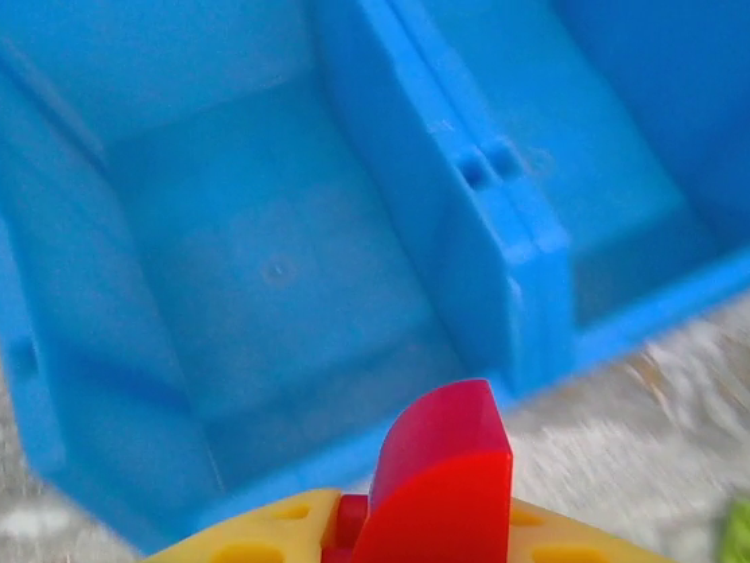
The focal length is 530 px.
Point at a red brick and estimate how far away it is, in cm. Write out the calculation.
Pixel: (438, 519)
Opposite edges: (370, 510), (509, 519)
Apparent size = √((509 − 370)² + (519 − 510)²) = 139 px
True size ≈ 1.5 cm
Distance from the camera = focal length × true size ÷ apparent size = 530 × 1.5 ÷ 139 = 5.7 cm
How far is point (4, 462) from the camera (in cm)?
24.3
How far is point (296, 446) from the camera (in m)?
0.24
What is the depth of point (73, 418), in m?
0.15
